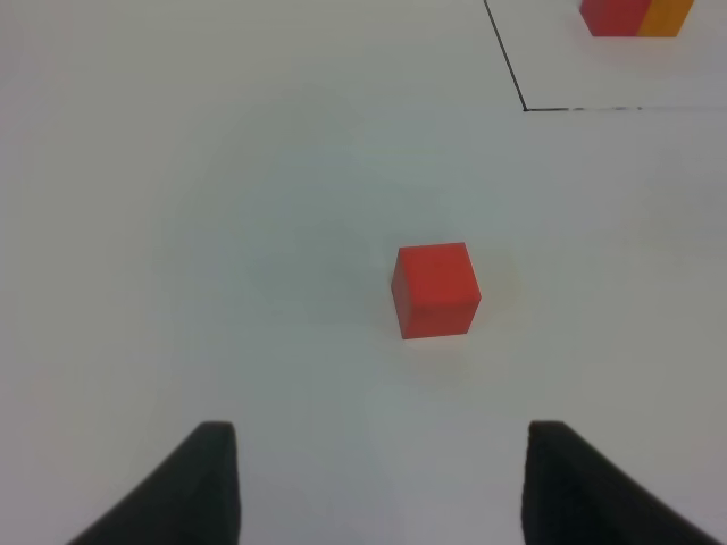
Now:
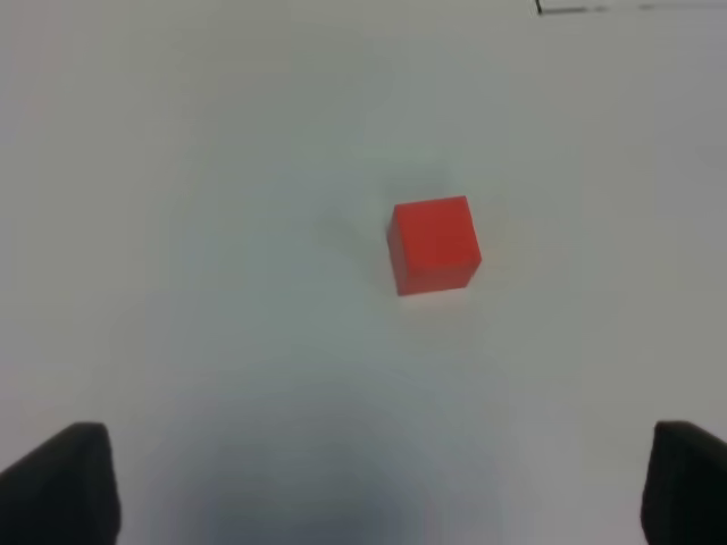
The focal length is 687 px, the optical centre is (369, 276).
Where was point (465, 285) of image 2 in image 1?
[465, 331]
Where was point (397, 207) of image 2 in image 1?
[401, 250]
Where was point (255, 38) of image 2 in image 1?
[274, 124]
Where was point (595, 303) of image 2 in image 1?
[589, 350]
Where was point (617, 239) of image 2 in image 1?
[606, 294]
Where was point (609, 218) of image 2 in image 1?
[598, 277]
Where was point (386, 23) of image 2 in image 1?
[391, 116]
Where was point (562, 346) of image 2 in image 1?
[560, 388]
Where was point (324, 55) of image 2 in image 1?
[336, 139]
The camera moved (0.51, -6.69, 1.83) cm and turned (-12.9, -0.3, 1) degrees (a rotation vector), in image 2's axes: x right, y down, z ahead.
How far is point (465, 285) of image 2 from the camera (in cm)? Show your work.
Same point in image 1: (465, 331)
Lens distortion: small
With the camera's turn undone = (465, 331) rotated by (12.9, 0.3, -1) degrees = (469, 174)
Disparity in y = 174 - 285 = -111 px
Pixels from centre = 174 - 276 = -102 px
Depth = (focal length · move down - pixels from centre · move ahead) / disparity = (687 · (-6.69) - (-102) · 1.83) / (-111) = (-4596.03 - (-186.66)) / (-111) = -4409.37 / (-111) = 39.7 cm
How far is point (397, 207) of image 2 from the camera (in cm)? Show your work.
Same point in image 1: (401, 250)
Lens distortion: small
With the camera's turn undone = (401, 250) rotated by (12.9, 0.3, -1) degrees = (404, 90)
Disparity in y = 90 - 207 = -117 px
Pixels from centre = 90 - 276 = -186 px
Depth = (focal length · move down - pixels from centre · move ahead) / disparity = (687 · (-6.69) - (-186) · 1.83) / (-117) = (-4596.03 - (-340.38)) / (-117) = -4255.65 / (-117) = 36.4 cm
